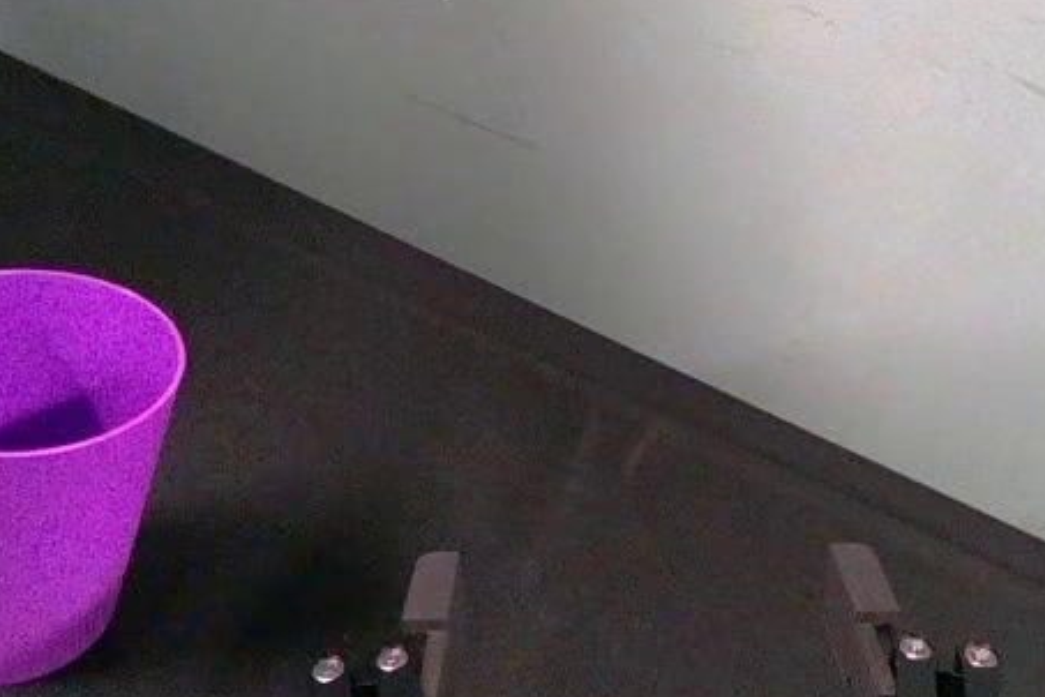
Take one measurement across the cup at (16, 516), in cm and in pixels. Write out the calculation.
True span ≈ 9.9 cm
Edges: (16, 268), (16, 684)
Apparent span = 684 − 268 = 416 px
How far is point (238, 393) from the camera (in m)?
0.333
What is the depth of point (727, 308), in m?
0.742
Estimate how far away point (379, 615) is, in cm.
27.5
